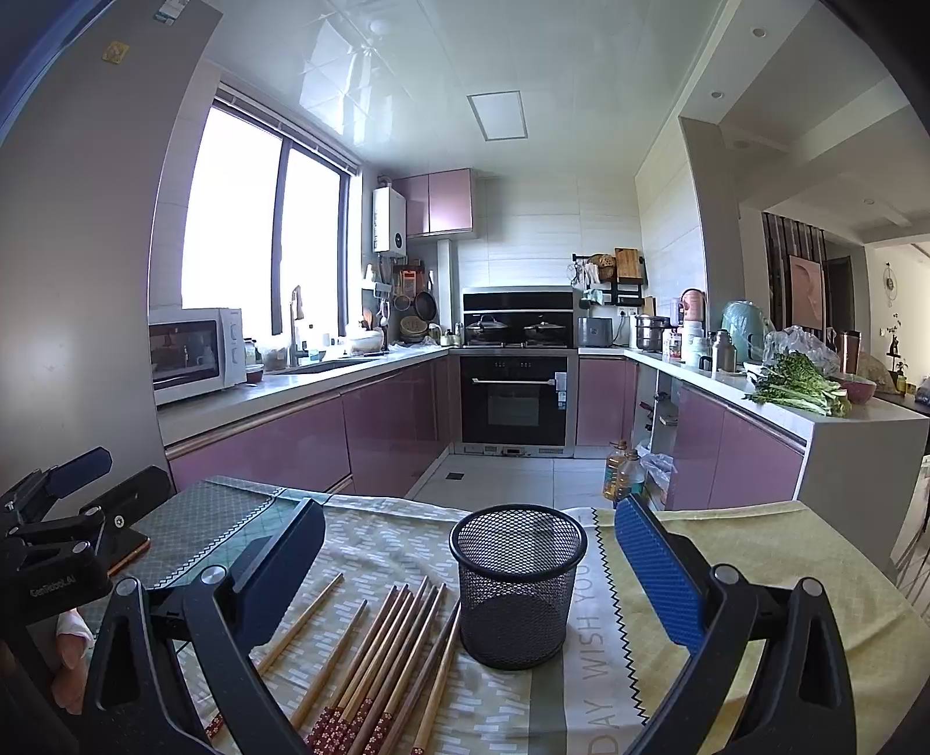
Measured across, the oven comes to eight hundred sixteen millimetres.
In this photo, of the chopsticks and the oven, the one closer to the camera is the chopsticks.
The table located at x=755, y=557 sits two hundred fifty-six millimetres from the camera.
